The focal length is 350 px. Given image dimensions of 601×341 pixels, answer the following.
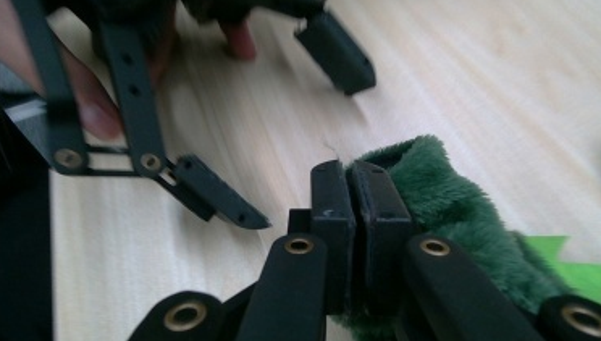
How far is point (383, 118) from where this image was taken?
0.172 m

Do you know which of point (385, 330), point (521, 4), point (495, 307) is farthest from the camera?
point (521, 4)

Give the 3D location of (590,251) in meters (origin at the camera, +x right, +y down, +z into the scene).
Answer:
(0.112, 0.031, 0.132)

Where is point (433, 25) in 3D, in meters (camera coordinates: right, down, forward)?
(0.077, -0.084, 0.198)

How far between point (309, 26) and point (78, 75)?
9.3 centimetres

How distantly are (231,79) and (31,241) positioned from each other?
177mm

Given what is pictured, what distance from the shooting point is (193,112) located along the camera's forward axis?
0.619ft

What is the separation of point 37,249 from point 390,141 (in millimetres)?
236

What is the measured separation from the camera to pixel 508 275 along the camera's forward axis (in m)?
0.089

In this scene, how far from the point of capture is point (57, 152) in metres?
0.106

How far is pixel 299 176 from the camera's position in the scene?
0.534 ft

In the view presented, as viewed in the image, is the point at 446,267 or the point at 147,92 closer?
the point at 446,267

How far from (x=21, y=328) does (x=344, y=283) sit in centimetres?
23.4

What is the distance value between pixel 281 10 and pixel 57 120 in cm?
9.8

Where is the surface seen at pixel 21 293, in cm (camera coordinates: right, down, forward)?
(-17.2, 7.6, 22.3)

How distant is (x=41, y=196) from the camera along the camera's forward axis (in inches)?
10.67

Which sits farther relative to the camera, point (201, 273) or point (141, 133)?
point (201, 273)

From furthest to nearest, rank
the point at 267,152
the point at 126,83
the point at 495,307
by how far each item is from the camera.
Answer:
1. the point at 267,152
2. the point at 126,83
3. the point at 495,307

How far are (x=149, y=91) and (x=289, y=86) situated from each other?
8.6 cm

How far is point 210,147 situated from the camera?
0.176 m

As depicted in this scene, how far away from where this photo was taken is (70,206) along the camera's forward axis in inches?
6.68

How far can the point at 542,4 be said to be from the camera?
197 mm

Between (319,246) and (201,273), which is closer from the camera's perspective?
(319,246)
